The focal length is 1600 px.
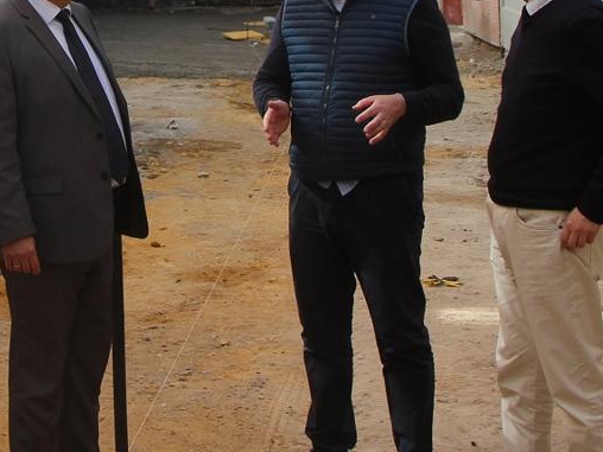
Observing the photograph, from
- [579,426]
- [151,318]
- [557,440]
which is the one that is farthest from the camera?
[151,318]

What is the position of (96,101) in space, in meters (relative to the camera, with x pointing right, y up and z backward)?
(-0.61, 0.37, -4.77)

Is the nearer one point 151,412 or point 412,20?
point 412,20

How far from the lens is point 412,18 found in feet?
15.8

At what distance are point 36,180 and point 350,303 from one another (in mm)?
1126

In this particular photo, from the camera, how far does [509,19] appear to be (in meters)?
19.5

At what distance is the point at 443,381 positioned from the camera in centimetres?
645

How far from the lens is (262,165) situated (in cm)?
1257

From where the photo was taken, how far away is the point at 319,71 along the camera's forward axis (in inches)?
193

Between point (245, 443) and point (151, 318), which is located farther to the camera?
point (151, 318)

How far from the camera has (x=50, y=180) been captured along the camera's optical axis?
4.60 metres

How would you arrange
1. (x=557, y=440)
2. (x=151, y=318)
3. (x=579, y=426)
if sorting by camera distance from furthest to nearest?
1. (x=151, y=318)
2. (x=557, y=440)
3. (x=579, y=426)

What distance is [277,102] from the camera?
193 inches

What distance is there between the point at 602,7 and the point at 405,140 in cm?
80

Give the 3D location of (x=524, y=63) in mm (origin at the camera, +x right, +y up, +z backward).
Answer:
(599, 439, -4357)

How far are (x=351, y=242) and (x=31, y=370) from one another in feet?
3.38

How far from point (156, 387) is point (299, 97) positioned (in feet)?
6.44

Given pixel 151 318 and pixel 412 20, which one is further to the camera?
pixel 151 318

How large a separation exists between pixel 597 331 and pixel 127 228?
1502 millimetres

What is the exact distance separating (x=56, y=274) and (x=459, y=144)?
9051mm

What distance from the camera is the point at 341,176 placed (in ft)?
15.8

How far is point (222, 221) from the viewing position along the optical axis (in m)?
10.3

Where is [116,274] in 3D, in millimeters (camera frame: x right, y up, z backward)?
(-584, -155, -5052)
